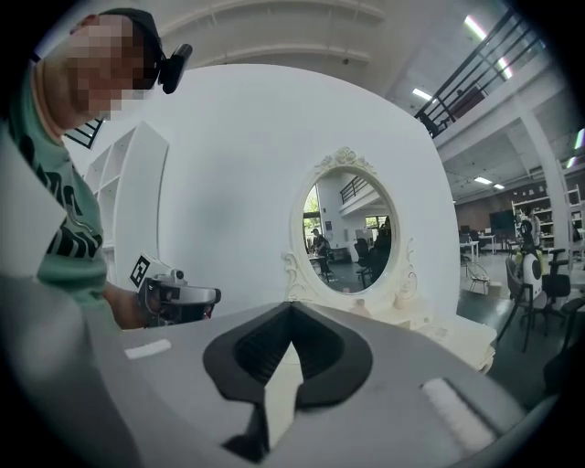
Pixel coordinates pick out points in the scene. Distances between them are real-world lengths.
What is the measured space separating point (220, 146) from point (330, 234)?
68.5 cm

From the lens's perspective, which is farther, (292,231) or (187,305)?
(292,231)

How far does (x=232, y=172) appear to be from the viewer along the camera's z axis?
57.3cm

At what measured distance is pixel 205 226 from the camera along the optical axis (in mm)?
556

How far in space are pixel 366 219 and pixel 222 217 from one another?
648 mm

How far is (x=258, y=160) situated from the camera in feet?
1.885

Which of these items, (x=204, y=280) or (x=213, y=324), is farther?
(x=204, y=280)

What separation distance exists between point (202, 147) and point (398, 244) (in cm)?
109.2

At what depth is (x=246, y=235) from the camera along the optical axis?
552mm

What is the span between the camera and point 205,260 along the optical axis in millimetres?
544

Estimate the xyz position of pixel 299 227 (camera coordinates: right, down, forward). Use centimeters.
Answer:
(3.0, -2.6, 53.7)

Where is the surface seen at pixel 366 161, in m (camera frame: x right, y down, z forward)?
(0.355, -0.343, 0.563)

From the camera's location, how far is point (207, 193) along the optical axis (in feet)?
1.863

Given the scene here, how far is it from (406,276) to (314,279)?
45.7 cm

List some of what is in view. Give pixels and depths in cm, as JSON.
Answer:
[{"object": "pale small jar", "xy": [359, 307], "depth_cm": 48.6}]

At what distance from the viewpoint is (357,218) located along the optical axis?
60.1cm

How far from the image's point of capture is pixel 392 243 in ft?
1.918

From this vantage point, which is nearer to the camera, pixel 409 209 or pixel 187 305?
pixel 187 305
